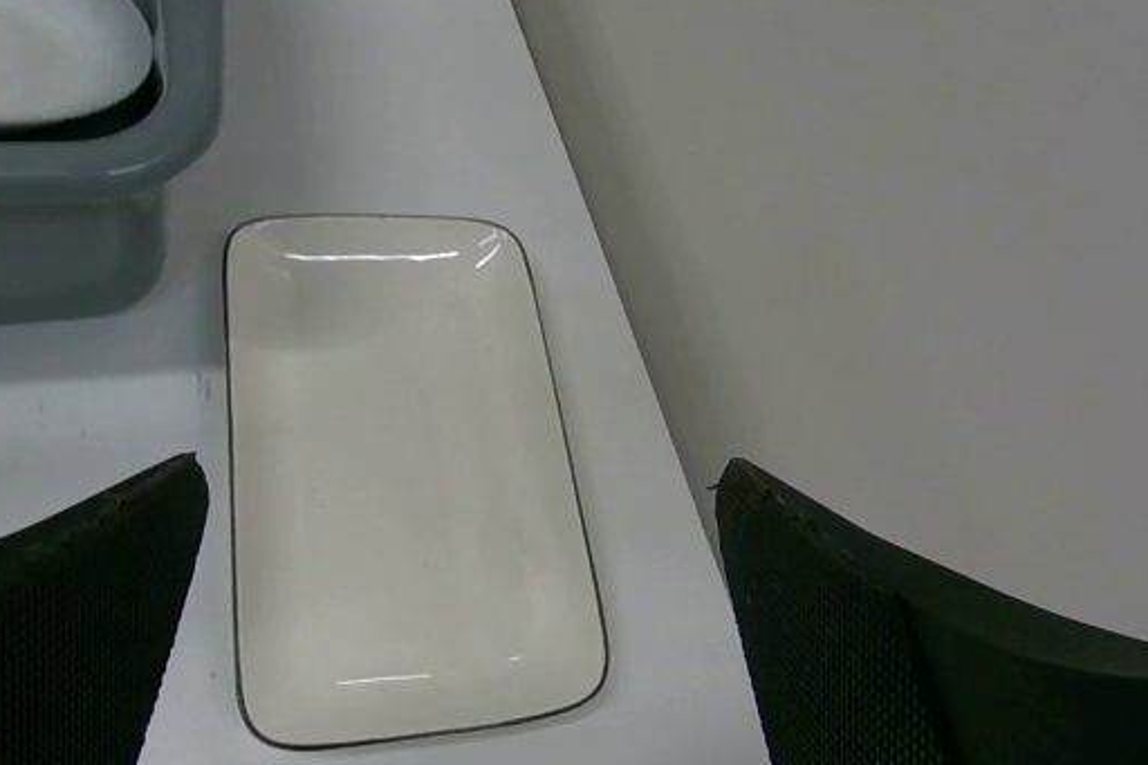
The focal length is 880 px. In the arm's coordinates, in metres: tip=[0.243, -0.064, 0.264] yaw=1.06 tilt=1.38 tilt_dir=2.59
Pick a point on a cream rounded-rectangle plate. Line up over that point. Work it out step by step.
Cream rounded-rectangle plate: at (415, 588)
Spot straight below the gripper: (351, 697)
Error right in the picture ≈ 0.025 m
Error up in the picture ≈ 0.047 m
Picture right, in the arm's axes = (cos(yaw), sin(yaw)) = (cos(1.06), sin(1.06)) = (0.489, 0.872)
Picture up, in the arm's axes = (-sin(yaw), cos(yaw)) = (-0.872, 0.489)
Move = error right × picture right + error up × picture up = 0.025 × (0.489, 0.872) + 0.047 × (-0.872, 0.489) = (-0.029, 0.045) m
Target = tip + move = (0.243, -0.064) + (-0.029, 0.045) = (0.214, -0.019) m
Distance to move = √((-0.029)² + 0.045²) = 0.054 m
Lined up to begin with (within 0.02 m)? 0.054 ≥ 0.02, so no
